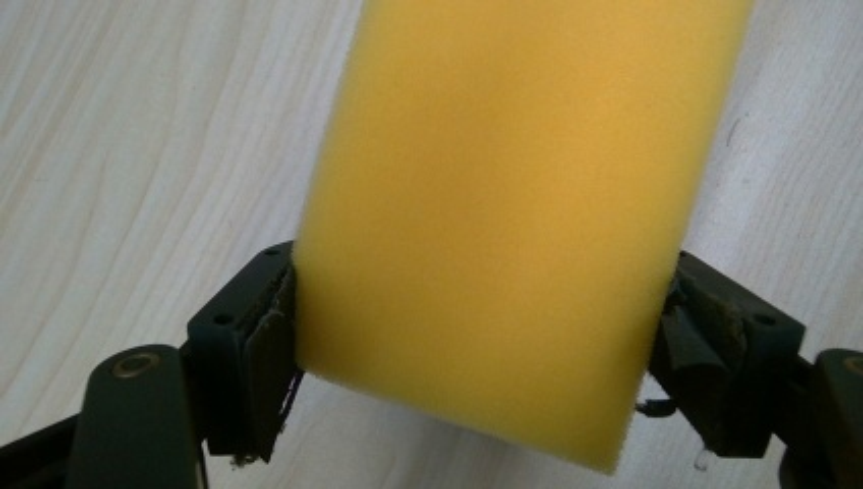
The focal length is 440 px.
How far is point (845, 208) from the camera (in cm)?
13.0
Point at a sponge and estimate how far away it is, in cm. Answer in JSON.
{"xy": [526, 117], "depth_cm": 6.9}
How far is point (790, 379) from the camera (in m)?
0.065
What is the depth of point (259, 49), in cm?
16.3
